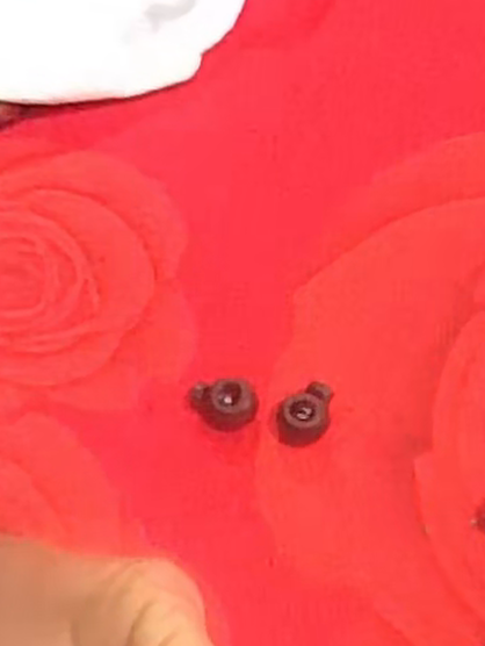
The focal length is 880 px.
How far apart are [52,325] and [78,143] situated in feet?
0.237

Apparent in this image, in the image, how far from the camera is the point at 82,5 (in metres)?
0.329

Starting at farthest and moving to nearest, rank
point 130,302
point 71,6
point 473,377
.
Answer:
1. point 71,6
2. point 130,302
3. point 473,377

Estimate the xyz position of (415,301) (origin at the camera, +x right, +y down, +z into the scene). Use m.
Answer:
(0.057, -0.007, 0.288)

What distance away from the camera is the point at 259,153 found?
1.047 ft

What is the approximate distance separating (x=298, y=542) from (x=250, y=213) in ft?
0.380

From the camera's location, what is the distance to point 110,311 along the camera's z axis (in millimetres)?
297

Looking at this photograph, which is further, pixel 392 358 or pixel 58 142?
pixel 58 142

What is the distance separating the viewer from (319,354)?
283 millimetres

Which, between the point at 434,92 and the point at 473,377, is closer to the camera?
the point at 473,377

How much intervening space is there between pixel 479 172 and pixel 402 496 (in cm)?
12.0

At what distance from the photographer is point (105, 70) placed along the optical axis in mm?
326

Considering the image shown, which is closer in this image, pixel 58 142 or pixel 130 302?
pixel 130 302

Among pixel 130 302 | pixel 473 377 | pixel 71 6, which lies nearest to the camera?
pixel 473 377

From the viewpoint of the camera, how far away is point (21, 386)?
287 mm

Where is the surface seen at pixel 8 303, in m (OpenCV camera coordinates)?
(-0.075, -0.005, 0.300)

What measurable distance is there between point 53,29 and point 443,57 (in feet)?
0.450

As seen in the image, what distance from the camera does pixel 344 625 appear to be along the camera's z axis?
241mm

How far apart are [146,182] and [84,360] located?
0.069 metres

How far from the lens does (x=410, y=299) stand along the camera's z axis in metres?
0.289

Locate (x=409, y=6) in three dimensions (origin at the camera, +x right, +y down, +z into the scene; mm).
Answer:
(64, -118, 346)

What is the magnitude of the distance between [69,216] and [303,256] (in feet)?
0.265

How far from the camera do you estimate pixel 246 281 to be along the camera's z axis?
0.300m
